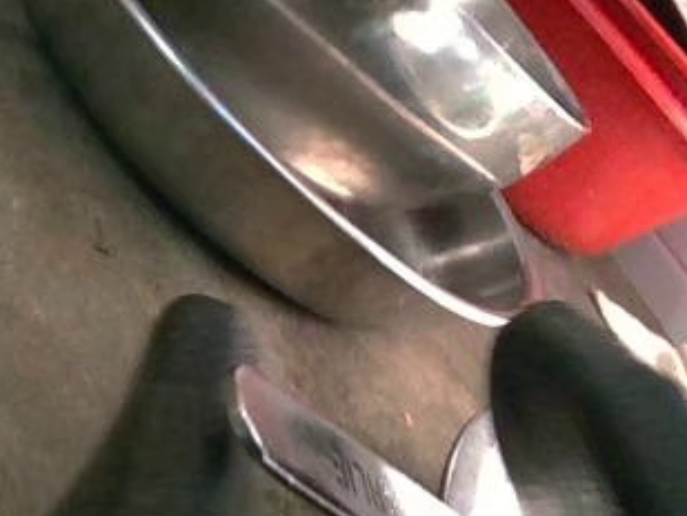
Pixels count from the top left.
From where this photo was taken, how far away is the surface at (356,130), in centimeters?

18.7

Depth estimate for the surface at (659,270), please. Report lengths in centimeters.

62.1

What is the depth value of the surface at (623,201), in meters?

0.464

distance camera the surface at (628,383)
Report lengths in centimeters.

8.1

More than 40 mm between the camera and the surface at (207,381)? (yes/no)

yes

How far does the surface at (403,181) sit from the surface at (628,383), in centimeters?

12.6

